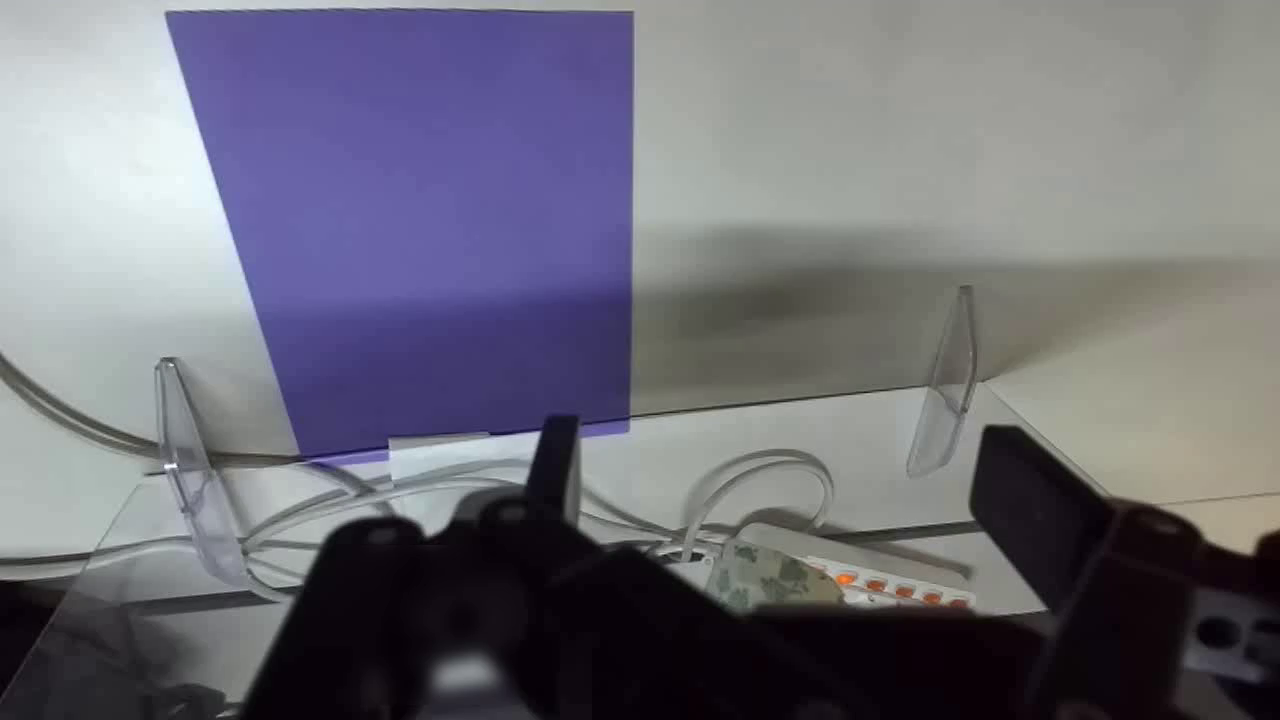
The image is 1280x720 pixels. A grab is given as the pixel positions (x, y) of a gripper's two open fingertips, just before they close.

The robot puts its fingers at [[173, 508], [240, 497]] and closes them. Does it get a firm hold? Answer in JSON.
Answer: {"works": true}

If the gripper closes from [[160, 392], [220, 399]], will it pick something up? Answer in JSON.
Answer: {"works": false, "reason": "slips"}

